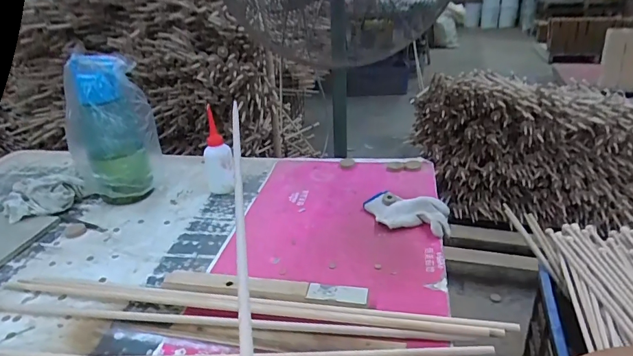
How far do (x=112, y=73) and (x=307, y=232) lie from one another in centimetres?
45.4

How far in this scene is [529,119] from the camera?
1.44 m

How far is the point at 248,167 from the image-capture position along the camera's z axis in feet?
3.16

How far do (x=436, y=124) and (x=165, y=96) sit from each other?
3.213ft

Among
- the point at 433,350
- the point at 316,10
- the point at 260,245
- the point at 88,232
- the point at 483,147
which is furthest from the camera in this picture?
the point at 316,10

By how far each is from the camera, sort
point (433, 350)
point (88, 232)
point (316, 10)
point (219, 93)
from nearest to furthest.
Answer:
1. point (433, 350)
2. point (88, 232)
3. point (219, 93)
4. point (316, 10)

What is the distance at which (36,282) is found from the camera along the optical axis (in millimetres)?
646

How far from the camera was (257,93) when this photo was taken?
4.601 feet

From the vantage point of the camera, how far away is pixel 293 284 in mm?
584

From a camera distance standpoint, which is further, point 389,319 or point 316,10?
point 316,10

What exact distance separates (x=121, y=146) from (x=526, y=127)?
127.8cm

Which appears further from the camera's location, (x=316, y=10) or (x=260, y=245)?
(x=316, y=10)

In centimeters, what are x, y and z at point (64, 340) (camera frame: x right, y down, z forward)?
(-32.2, 20.8, 54.6)

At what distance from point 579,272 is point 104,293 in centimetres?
92.5

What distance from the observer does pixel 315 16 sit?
2.11 m

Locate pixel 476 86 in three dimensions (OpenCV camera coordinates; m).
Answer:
(0.553, -0.316, 1.472)

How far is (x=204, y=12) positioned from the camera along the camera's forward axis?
4.782 ft

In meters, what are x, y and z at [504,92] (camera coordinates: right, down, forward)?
(0.649, -0.294, 1.469)

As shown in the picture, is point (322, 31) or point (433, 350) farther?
point (322, 31)

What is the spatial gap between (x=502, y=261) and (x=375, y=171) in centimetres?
81.0

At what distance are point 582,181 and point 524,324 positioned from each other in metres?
0.56

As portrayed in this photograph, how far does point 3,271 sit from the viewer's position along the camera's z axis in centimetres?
68.1

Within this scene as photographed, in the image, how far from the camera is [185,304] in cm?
58.3
